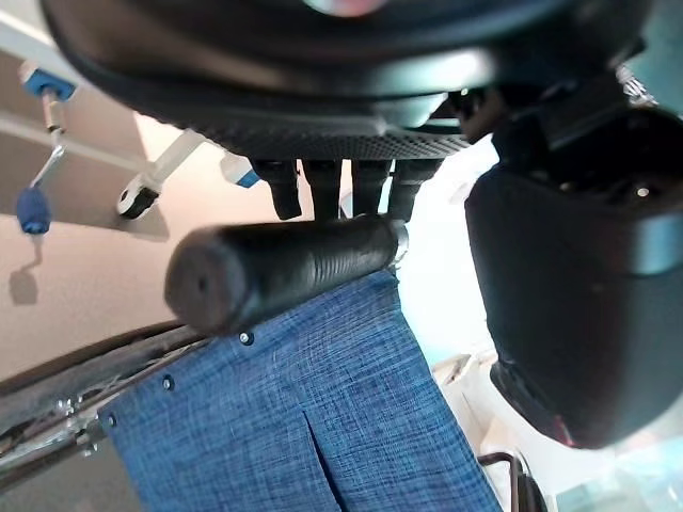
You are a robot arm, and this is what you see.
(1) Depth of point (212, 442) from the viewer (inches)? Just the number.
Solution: 11.2
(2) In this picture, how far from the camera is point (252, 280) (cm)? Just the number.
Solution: 7.1
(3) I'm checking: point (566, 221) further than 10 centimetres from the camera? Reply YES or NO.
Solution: NO
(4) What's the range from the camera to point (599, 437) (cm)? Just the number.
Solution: 6.5
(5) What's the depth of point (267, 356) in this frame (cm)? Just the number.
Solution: 26.3
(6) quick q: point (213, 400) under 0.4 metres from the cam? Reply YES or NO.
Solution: YES
